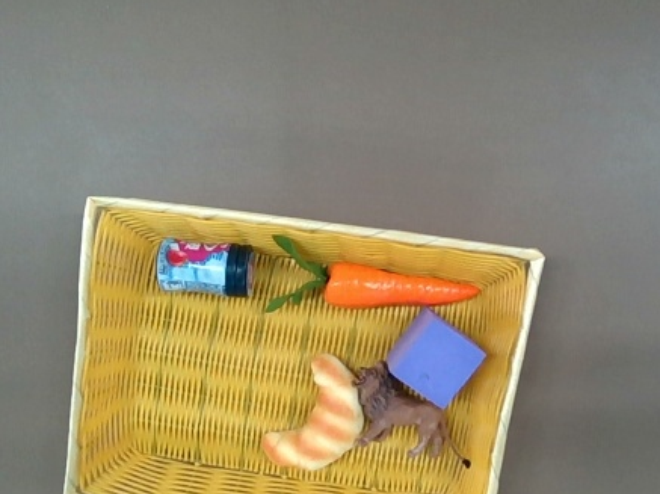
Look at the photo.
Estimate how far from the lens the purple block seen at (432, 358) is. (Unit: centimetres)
roughly 50.2 centimetres
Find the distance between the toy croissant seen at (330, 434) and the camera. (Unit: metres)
roughly 0.542 metres
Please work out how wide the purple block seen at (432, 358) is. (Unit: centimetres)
roughly 6.6 centimetres
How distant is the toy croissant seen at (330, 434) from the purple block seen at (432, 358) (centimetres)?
roughly 12.4 centimetres
